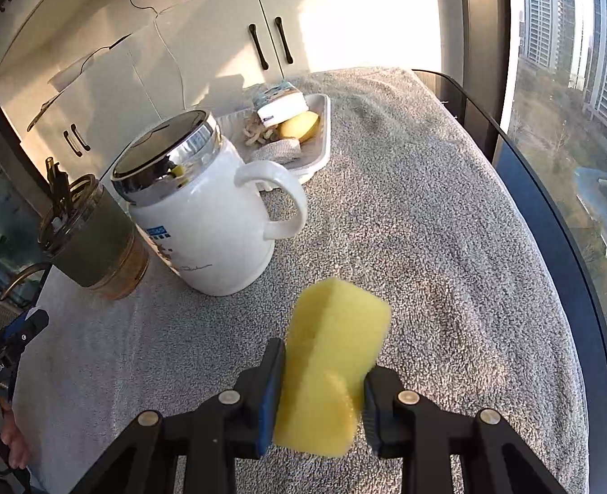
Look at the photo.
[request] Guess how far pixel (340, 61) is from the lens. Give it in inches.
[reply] 22in
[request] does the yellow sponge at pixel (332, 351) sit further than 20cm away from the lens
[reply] no
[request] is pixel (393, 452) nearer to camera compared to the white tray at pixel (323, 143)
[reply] yes
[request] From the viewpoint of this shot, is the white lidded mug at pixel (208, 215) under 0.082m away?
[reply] no
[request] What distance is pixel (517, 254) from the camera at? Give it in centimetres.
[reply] 17cm
